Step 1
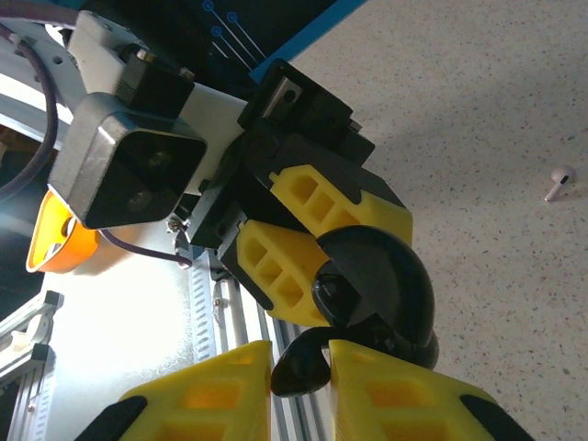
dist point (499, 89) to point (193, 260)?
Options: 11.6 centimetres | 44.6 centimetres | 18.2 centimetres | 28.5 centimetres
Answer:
44.6 centimetres
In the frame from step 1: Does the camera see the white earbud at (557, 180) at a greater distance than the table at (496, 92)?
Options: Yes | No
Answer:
No
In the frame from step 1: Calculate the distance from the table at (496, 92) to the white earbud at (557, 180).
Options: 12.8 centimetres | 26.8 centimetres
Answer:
12.8 centimetres
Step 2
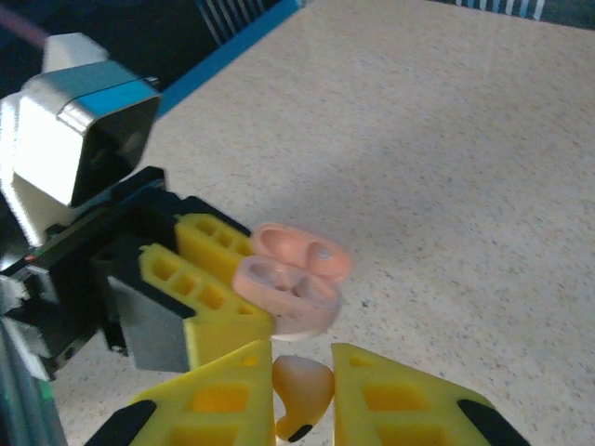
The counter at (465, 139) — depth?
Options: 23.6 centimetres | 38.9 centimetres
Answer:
38.9 centimetres
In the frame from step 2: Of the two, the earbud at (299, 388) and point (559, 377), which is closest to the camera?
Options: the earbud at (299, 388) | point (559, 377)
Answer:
the earbud at (299, 388)
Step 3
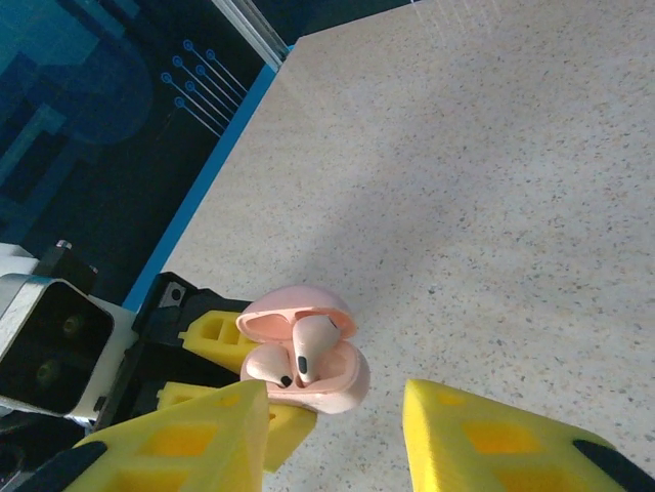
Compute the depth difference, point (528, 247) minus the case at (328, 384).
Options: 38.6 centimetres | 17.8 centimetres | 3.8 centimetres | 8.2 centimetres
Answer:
17.8 centimetres
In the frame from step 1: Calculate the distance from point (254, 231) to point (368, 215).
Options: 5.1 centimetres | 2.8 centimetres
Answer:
5.1 centimetres
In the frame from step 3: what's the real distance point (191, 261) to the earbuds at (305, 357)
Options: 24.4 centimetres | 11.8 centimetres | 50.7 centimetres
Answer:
50.7 centimetres
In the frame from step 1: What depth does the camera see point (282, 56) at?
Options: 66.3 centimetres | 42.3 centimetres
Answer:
66.3 centimetres
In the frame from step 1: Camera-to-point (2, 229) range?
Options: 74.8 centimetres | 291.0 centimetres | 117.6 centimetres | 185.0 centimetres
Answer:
185.0 centimetres
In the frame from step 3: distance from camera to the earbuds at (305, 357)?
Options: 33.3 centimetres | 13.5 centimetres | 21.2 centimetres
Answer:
13.5 centimetres
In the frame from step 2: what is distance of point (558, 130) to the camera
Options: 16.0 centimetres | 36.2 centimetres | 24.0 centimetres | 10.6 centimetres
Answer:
36.2 centimetres
